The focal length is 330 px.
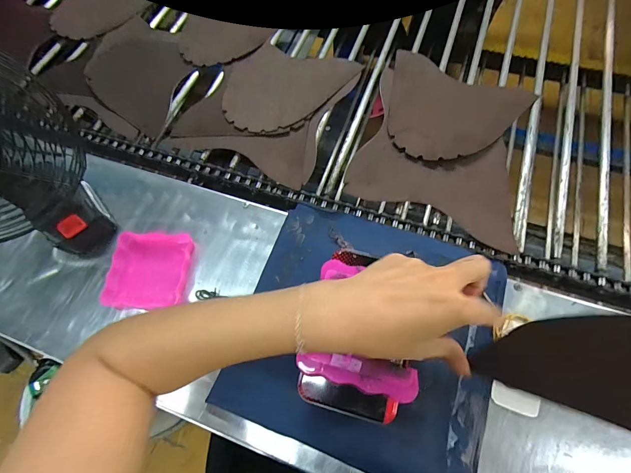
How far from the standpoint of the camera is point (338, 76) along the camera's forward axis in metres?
0.624

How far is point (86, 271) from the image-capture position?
0.476 meters

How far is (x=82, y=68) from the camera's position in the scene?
0.677 m

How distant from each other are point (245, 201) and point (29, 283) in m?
0.333

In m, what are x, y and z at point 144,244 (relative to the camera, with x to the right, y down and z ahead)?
(-0.248, 0.012, 0.481)

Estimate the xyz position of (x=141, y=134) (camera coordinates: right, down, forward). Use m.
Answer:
(-0.314, -0.185, 0.597)

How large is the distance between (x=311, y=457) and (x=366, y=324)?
249 millimetres

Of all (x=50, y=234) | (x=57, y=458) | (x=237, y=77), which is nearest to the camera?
(x=57, y=458)

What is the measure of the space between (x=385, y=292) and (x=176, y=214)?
15.55 inches

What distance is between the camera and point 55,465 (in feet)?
0.625

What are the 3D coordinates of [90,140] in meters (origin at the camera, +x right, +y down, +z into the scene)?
(-0.407, -0.174, 0.599)

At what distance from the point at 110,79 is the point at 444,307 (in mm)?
729

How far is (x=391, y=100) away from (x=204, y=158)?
1.136 feet

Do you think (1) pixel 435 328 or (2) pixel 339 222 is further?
(2) pixel 339 222

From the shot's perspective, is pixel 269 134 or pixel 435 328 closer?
pixel 435 328

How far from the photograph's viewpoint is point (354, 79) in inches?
24.46

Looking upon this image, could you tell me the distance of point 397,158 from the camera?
544 millimetres

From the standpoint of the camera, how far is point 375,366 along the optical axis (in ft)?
0.946

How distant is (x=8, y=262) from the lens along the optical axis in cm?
49.8

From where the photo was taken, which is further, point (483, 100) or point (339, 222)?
point (483, 100)

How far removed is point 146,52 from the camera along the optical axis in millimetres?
658

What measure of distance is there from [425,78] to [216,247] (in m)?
0.477

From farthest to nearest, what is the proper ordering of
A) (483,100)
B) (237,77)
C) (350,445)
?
1. (237,77)
2. (483,100)
3. (350,445)
